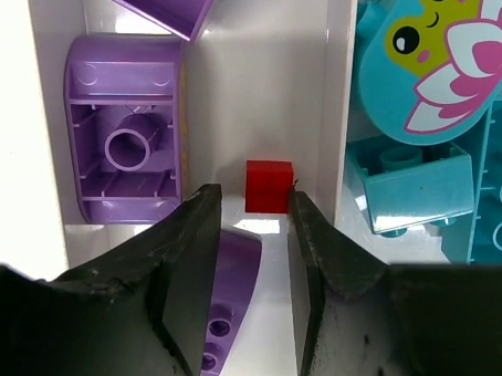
Looking at the picture, what's the actual width of the tiny red brick? In mm, please. Leave out the unit. If something is missing from the image, reply 'not visible'.
17
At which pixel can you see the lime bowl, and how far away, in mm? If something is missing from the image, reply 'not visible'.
not visible
